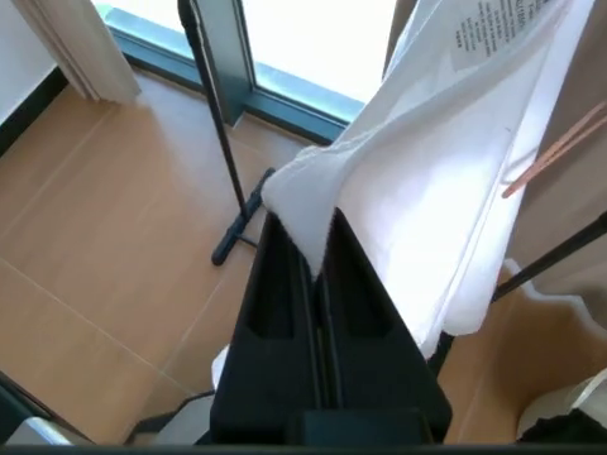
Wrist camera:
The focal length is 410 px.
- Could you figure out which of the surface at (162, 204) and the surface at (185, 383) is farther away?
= surface at (162, 204)
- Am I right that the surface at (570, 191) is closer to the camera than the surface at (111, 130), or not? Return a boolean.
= True
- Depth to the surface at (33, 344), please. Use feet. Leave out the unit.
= 4.3
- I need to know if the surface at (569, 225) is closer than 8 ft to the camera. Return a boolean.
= True
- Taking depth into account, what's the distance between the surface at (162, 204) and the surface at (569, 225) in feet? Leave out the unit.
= 4.2
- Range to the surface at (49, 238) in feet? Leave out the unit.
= 4.8
